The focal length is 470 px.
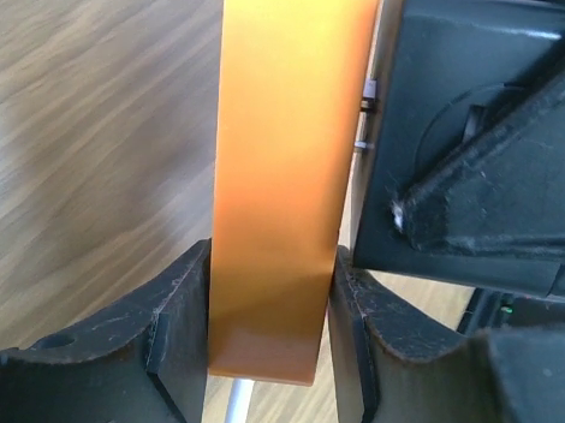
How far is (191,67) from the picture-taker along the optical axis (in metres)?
0.200

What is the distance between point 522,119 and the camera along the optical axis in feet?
0.250

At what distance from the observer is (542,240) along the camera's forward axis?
82 mm

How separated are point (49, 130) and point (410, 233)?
129mm

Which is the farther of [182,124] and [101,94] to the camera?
[182,124]

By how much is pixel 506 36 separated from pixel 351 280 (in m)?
0.059

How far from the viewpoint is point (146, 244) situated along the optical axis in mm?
185

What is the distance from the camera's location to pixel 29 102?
0.156 meters

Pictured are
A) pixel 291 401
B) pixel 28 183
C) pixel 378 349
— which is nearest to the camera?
pixel 378 349

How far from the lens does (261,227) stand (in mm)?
116

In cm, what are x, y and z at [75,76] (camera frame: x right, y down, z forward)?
(-7.4, -4.8, 16.6)

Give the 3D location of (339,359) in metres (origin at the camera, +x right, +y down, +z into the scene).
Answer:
(0.013, 0.032, 0.104)

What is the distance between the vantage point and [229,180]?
112 millimetres

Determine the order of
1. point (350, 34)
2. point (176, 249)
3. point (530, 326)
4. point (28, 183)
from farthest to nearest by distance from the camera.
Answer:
point (530, 326) > point (176, 249) > point (28, 183) > point (350, 34)

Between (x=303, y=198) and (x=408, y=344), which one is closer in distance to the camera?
(x=408, y=344)

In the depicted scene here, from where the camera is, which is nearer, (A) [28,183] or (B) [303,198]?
(B) [303,198]

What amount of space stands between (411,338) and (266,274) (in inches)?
2.00

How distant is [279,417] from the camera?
0.236m

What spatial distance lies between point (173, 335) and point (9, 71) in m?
0.114

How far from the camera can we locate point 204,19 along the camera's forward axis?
0.206 m

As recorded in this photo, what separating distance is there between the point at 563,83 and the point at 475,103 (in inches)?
0.58

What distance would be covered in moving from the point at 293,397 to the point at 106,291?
11.9 cm

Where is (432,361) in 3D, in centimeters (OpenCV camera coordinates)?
(1.3, 1.3, 4.1)
